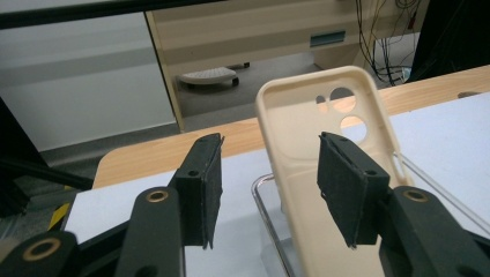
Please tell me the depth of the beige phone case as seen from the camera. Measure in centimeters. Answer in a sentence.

The distance between the camera and the beige phone case comes out to 16.6 cm.

